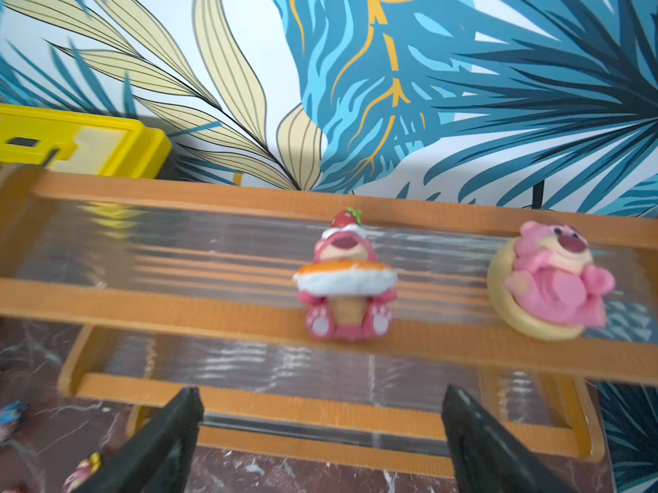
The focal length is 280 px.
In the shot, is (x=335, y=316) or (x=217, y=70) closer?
(x=335, y=316)

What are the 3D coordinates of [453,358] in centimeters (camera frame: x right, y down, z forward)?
(7.0, 5.9, 16.0)

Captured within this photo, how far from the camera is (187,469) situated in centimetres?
8.6

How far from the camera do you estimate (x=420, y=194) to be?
0.498m

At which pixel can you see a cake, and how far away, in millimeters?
(344, 282), 133 millimeters

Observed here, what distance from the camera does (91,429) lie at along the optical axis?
15.08 inches

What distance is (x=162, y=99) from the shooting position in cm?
45.6

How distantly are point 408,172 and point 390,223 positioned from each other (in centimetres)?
29.6

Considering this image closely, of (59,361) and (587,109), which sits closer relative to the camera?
(587,109)

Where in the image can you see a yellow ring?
(551, 282)

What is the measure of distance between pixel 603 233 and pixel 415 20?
260mm

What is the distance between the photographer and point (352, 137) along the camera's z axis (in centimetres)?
43.5

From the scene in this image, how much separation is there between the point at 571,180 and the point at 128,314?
546mm

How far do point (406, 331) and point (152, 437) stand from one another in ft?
0.431

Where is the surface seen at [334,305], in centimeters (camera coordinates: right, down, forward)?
(0.3, 2.8, 14.0)

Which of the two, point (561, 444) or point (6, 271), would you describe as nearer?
point (6, 271)

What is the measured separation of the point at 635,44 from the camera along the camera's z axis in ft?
0.911

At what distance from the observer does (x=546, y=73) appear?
312mm

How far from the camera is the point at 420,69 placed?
1.105ft
